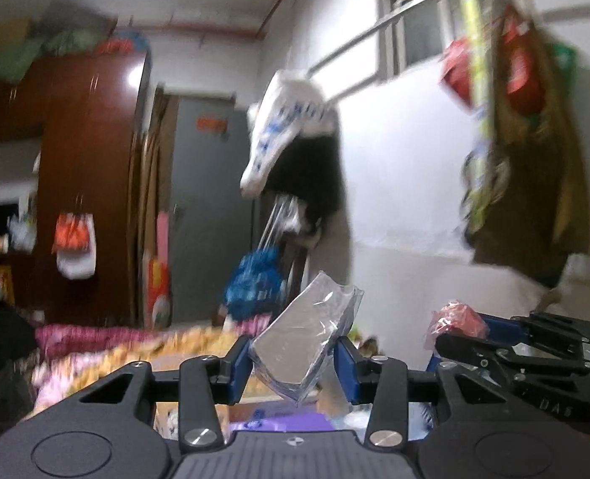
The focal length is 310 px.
How far is the surface at 299,49 from me, looking through this camera (m)? Tell me briefly. Somewhere near 1.98 m.
What's the distance from my viewpoint to the surface at 199,202 (m)? Tell me briefly. 2.63 m, roughly.
Now find how far the surface at 299,224 is from the surface at 69,305. Give it in m. Tell me briefly. Roughly 1.89 m in a straight line.
